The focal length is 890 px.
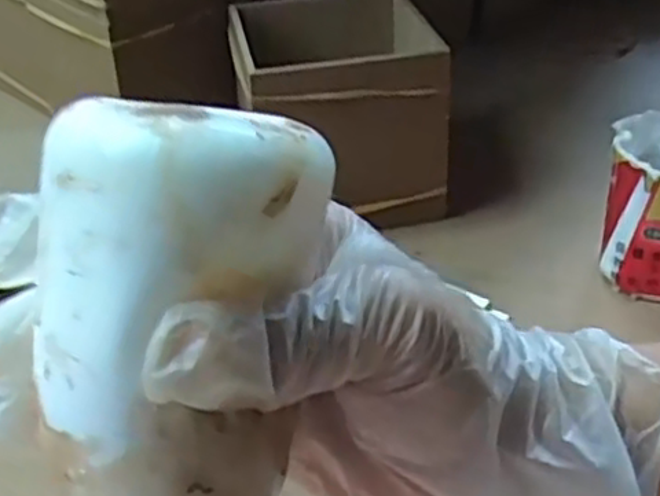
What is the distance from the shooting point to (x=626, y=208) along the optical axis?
44.0 cm

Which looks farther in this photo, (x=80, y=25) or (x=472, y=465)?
(x=80, y=25)

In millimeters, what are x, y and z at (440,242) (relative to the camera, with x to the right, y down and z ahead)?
(64, -3, 509)

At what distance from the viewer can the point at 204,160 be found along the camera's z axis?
0.552 feet

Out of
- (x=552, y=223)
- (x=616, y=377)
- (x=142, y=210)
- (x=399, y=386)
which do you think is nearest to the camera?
(x=142, y=210)

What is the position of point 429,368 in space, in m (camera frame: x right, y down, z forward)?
(0.022, 0.027, 0.199)

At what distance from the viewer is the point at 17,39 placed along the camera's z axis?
62.9cm

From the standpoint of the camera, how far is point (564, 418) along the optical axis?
225mm

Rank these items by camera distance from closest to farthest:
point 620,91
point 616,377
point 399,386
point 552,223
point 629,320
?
point 399,386 < point 616,377 < point 629,320 < point 552,223 < point 620,91

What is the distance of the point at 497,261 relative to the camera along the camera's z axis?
0.500 meters

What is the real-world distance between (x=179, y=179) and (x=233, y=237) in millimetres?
17

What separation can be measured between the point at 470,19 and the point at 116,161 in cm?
68.6

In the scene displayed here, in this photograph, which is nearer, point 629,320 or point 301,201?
point 301,201

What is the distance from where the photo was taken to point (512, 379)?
0.716ft

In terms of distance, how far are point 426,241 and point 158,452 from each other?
0.346 metres

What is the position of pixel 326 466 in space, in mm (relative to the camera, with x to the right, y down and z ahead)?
(-1, 56, 232)

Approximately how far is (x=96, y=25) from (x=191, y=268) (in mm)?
402

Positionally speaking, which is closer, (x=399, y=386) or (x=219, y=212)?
(x=219, y=212)

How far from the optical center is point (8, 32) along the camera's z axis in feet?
2.073

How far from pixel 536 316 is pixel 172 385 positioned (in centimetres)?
34.6

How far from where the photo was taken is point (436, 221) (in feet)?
1.707

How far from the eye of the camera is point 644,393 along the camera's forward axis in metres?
0.238

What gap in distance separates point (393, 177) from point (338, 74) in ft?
0.244
